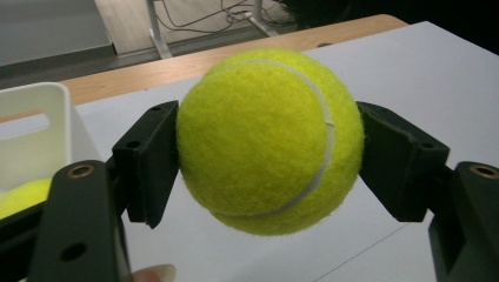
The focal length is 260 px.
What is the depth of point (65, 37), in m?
1.463
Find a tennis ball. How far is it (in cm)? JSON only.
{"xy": [271, 132], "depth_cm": 7.9}
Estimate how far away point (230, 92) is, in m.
0.084
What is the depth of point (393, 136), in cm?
8.5
